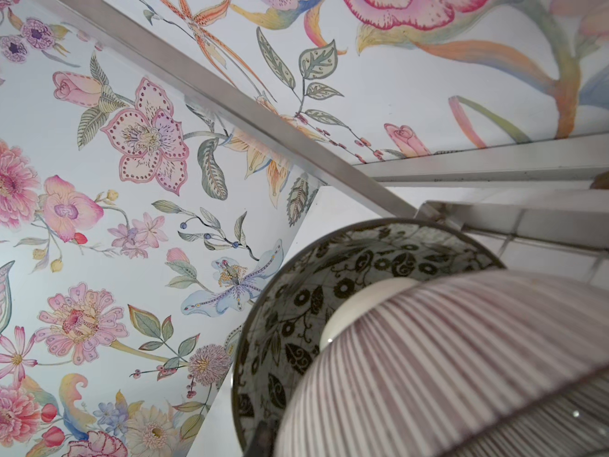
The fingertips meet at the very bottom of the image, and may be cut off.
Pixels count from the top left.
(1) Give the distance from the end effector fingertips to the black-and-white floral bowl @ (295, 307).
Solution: 2.2 inches
